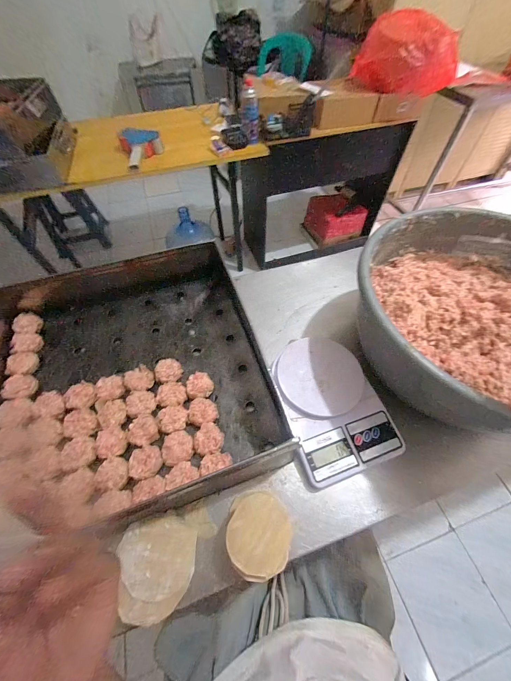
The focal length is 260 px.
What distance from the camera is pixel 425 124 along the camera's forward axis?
1.684 meters

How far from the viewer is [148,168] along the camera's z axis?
1.004m

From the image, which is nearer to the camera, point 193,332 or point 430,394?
point 430,394

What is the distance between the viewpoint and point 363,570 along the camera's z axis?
458 millimetres

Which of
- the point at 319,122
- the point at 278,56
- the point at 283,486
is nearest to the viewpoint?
the point at 283,486

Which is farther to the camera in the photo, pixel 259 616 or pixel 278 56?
pixel 278 56

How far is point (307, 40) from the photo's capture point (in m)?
1.821

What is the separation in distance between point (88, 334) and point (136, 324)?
8.5cm

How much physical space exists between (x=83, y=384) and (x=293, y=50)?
2691 mm

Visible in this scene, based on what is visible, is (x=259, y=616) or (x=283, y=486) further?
(x=259, y=616)

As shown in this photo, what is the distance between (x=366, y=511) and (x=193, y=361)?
0.341 meters

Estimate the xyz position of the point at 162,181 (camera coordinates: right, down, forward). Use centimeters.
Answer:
(-77.4, -132.9, 215.1)

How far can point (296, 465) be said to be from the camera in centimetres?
37.7

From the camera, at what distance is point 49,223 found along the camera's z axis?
1694 mm

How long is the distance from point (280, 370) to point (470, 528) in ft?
3.881

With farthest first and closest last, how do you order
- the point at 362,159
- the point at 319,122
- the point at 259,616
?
the point at 362,159
the point at 319,122
the point at 259,616

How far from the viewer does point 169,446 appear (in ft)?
1.194

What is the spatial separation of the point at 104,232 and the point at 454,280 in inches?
90.65

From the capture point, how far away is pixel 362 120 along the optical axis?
1.181 meters

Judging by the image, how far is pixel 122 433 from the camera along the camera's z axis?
374 mm

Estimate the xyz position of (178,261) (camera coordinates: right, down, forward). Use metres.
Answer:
(-0.155, -0.160, 0.522)

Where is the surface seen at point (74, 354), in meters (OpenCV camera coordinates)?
(-0.318, 0.024, 0.460)

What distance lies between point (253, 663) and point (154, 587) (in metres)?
0.224
